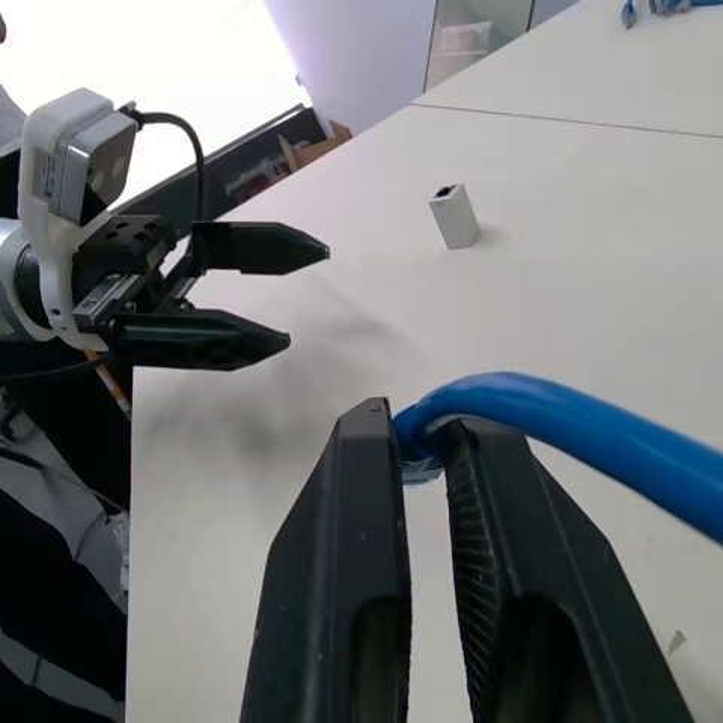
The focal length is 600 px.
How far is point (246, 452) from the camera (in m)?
0.298
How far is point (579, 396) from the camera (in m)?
0.062
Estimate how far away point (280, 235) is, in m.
0.328
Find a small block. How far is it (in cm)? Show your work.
Position in the image: (452, 213)
Edge pixels: (437, 224), (473, 209)
Size in pixels = sqrt((473 - 437)^2 + (224 - 209)^2) = 39 px
Actual size ≈ 2.4 cm
Depth = focal length * actual size / size in pixels = 600 * 2.4 / 39 = 36.9 cm
